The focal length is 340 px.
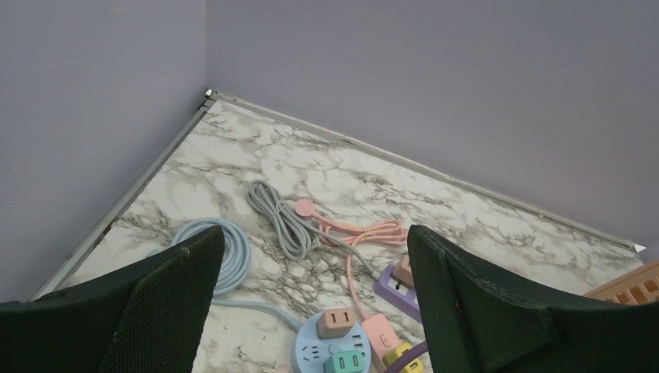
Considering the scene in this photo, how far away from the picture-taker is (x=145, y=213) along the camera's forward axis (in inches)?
21.19

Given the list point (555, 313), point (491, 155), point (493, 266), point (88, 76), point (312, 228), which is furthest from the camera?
point (491, 155)

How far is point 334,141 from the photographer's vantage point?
0.78m

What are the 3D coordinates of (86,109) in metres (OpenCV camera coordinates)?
(-0.325, -0.108, 0.440)

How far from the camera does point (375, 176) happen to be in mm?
749

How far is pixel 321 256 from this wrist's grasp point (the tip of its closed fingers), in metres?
0.44

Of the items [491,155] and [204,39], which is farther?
[491,155]

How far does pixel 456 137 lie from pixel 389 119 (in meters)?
0.16

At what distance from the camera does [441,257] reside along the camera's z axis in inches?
4.24

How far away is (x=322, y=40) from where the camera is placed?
664 millimetres

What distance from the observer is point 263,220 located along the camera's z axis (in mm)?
592

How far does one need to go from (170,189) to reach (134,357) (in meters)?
0.55

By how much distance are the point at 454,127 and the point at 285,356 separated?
0.57 metres

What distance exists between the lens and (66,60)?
0.38 meters

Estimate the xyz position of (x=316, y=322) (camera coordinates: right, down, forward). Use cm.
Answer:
(-2.2, 18.6, 47.4)

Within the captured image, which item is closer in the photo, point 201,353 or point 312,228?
point 201,353

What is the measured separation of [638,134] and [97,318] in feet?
2.97

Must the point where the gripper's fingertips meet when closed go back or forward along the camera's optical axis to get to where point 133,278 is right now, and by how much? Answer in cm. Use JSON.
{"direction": "back", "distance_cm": 6.4}

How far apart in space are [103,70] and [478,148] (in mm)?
720

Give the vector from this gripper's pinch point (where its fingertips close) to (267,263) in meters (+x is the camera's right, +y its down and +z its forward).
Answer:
(-0.097, 0.098, 0.394)

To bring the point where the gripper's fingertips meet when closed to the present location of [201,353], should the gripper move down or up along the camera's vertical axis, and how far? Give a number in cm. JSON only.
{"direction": "down", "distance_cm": 19.5}

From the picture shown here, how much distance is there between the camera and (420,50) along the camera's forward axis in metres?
0.64

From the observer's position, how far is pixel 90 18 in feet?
1.30

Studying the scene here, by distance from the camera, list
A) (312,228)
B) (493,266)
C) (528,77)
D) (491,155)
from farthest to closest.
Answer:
(491,155) → (528,77) → (312,228) → (493,266)

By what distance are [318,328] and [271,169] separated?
0.33 meters

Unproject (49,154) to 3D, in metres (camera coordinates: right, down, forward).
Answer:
(-0.345, -0.045, 0.405)

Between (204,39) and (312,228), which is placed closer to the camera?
(312,228)
